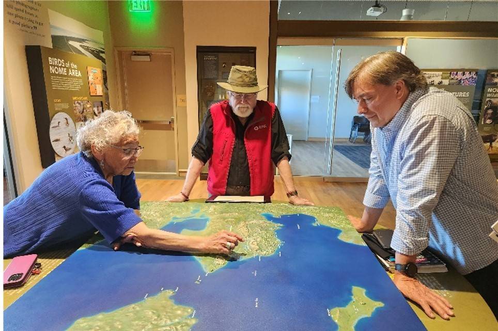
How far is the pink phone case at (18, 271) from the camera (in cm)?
111.4
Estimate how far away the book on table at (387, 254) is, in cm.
123.3
